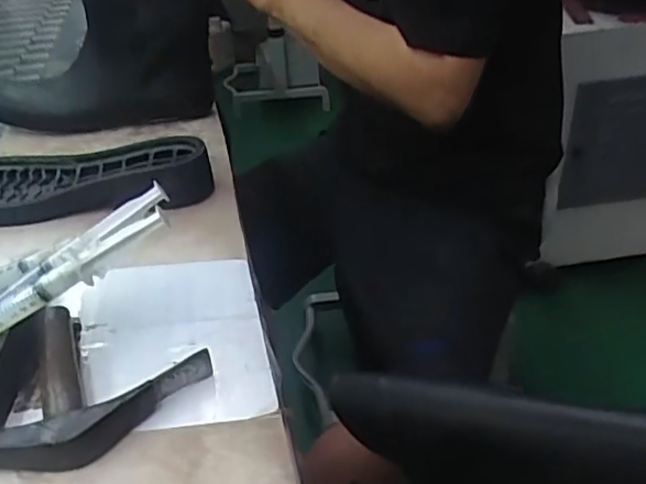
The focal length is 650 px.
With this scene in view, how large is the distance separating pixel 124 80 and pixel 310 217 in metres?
0.409

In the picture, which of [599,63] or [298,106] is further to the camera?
[298,106]

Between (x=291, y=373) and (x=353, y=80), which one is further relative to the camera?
(x=291, y=373)

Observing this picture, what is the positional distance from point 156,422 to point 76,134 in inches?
19.08

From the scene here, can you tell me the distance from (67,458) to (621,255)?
1614mm

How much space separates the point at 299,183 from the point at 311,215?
0.058 m

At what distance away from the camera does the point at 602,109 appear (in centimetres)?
138.7

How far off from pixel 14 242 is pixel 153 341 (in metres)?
0.214

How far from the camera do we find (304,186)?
104.7 centimetres

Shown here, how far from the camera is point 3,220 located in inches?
23.29

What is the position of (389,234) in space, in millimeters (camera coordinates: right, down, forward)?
(117, -13, 1156)

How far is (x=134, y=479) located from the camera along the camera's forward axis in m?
0.364

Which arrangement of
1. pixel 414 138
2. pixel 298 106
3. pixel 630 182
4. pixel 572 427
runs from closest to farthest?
1. pixel 572 427
2. pixel 414 138
3. pixel 630 182
4. pixel 298 106

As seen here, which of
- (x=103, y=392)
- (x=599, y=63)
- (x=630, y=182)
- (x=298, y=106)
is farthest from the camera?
(x=298, y=106)

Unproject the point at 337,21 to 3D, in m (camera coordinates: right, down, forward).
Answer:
(0.015, -0.238, 0.700)

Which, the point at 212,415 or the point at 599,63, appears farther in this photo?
the point at 599,63

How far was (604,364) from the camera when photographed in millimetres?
1552

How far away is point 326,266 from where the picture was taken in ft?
3.822

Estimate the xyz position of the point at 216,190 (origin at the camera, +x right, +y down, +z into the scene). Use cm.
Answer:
(-10.4, -5.0, 62.9)

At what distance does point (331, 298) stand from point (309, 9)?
0.908 metres

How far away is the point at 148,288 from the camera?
49.9 centimetres

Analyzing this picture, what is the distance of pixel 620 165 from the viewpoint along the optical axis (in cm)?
146.5

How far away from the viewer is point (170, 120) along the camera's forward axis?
2.556 ft
